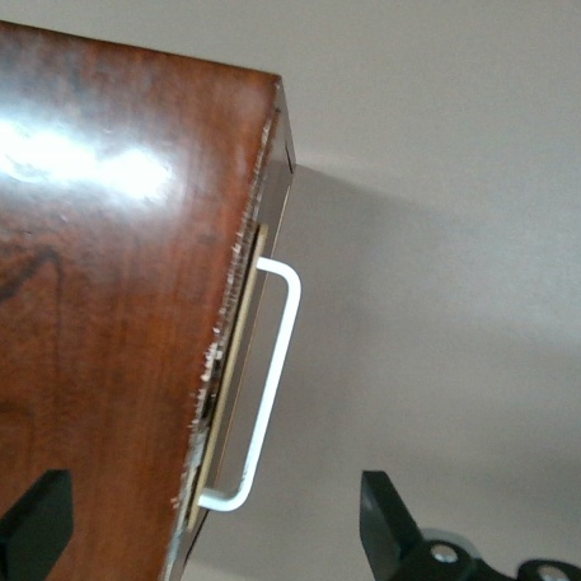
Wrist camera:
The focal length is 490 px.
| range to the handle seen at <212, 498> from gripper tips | 175 millimetres. |
